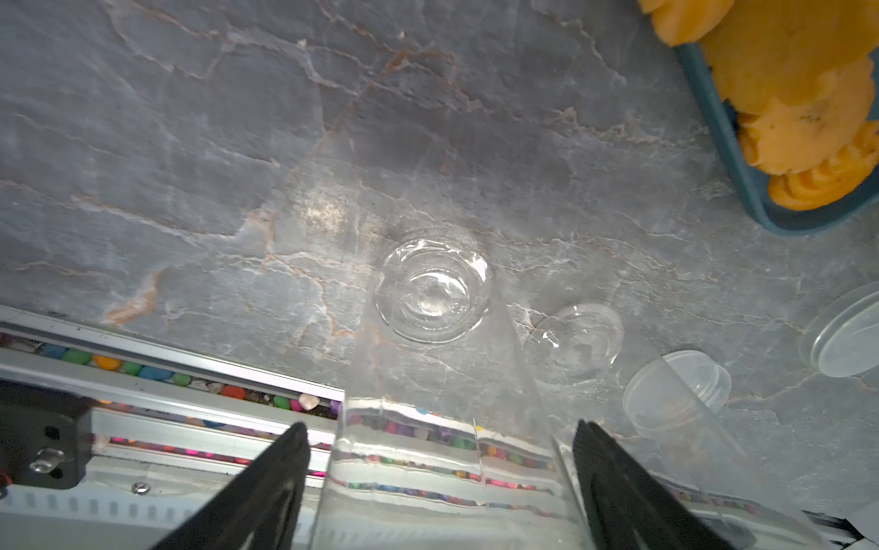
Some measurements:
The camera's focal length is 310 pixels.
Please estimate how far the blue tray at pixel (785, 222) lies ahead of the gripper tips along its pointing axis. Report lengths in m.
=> 0.078 m
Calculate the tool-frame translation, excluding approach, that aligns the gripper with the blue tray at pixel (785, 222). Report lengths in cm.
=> 16.1 cm to the right / 4.1 cm up
